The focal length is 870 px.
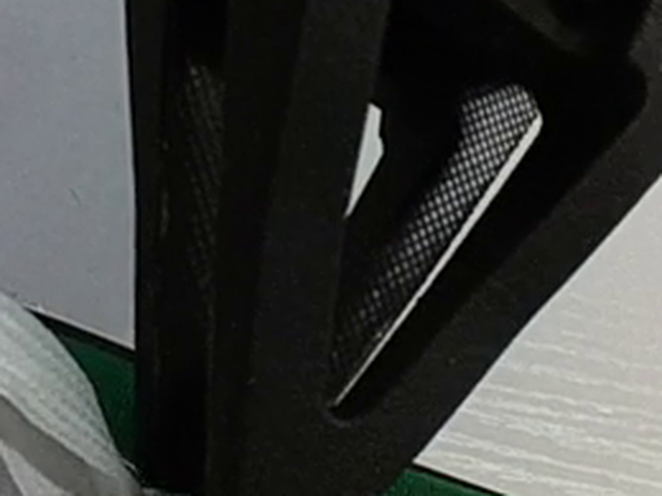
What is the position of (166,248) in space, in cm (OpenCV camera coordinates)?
(-1.7, 0.0, 9.2)

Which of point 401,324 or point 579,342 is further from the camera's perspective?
point 579,342

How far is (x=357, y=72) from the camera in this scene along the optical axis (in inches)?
2.97

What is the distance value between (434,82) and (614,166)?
0.083 feet

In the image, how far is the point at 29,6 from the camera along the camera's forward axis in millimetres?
209

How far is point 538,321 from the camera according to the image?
0.669 ft

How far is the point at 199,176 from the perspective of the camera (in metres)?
0.093

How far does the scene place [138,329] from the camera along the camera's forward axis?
0.095m

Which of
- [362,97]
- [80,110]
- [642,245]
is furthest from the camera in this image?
[642,245]

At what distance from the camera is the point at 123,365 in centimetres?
13.6

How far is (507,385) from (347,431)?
0.114 metres

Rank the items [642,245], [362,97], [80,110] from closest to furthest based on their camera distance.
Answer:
[362,97] → [80,110] → [642,245]

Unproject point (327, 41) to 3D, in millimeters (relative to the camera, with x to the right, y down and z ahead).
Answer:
(0, -18, 74)

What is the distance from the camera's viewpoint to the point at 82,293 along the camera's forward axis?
17.2 centimetres

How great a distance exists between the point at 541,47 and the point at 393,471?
0.048 m

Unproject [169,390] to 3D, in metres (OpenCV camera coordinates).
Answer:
(-0.017, 0.016, 0.092)

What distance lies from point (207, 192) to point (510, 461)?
116 mm

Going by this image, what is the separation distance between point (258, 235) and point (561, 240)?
0.035 m

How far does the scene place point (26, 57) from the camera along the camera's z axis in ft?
0.655

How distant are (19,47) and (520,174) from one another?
15.0 centimetres

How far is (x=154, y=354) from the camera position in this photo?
93 mm

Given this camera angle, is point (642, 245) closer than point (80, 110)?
No

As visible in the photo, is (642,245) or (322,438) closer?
(322,438)
